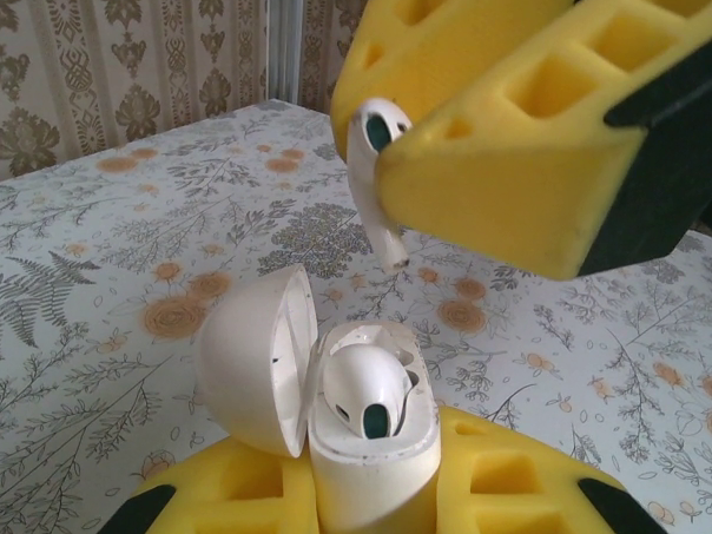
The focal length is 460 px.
Input: Camera-to-pixel (146, 500) range?
Output: 0.061 meters, roughly.
Input: Measure how far pixel (639, 449) and pixel (333, 461) are from each other.
Output: ~0.304 meters
Input: how much further is pixel (112, 481) than pixel (644, 153) from the cam
Output: Estimated 0.171 meters.
Input: Taking 0.11 meters as the threshold, is pixel (333, 461) beyond it from the camera? Write 1 for yes and 0 for no.
Output: 0
Input: From pixel (644, 153), how far is pixel (440, 162)?
Output: About 0.028 meters.
Input: distance from camera to pixel (433, 479)?
Output: Looks like 0.065 meters.
